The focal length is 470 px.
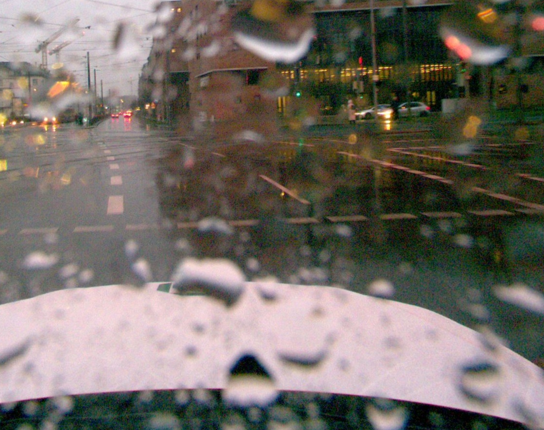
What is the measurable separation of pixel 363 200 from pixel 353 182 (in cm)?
189

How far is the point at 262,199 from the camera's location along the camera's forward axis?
8116 mm

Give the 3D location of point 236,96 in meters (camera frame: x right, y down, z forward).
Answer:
(-4.35, -14.43, 57.36)

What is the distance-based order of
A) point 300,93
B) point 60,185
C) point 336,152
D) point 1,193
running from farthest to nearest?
point 300,93, point 336,152, point 60,185, point 1,193

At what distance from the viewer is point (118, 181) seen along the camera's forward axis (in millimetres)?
10220

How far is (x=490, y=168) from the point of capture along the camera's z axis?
11968 millimetres

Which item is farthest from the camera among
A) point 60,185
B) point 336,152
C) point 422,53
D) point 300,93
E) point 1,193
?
point 422,53

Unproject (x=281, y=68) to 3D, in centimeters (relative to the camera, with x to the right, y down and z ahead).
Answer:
(123, -1778, 5712)

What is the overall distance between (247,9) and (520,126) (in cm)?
3966

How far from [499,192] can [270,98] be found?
167 feet

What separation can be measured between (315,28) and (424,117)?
22950 millimetres

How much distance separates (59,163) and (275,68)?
45.5 m

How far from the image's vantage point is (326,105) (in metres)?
56.3

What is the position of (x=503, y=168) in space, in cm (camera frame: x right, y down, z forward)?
(520, -117, 1192)

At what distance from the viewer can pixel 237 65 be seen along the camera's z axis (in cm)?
5640

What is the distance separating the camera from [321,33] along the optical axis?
5455 centimetres

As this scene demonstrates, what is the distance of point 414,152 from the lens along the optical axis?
601 inches

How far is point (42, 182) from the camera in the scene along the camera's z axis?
10042mm

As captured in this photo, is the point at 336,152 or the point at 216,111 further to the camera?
the point at 216,111

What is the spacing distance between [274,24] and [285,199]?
173 ft

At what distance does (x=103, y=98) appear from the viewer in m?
46.6

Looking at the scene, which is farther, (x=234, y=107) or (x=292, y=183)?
(x=234, y=107)

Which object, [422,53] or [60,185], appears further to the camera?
[422,53]
